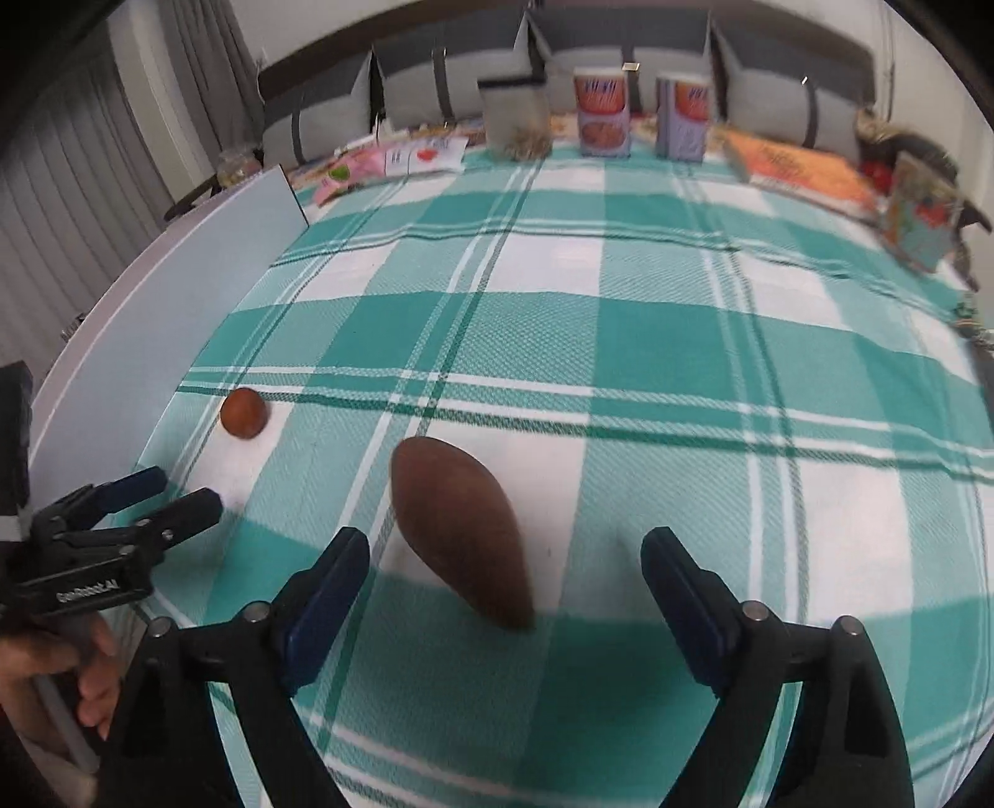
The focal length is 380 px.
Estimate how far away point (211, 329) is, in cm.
28.8
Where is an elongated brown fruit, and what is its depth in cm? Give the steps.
Pixel: (453, 511)
Opposite edges: (430, 568), (506, 497)
Apparent span = √((506 - 430)² + (568 - 497)²) = 104 px
Actual span ≈ 3.5 cm
Depth = focal length × actual span / apparent span = 380 × 3.5 / 104 = 12.8 cm
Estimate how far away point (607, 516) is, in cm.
14.5
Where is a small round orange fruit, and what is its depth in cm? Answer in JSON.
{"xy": [243, 411], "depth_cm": 18.9}
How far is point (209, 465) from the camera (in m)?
0.20
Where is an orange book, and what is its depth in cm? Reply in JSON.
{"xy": [757, 166], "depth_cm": 29.1}
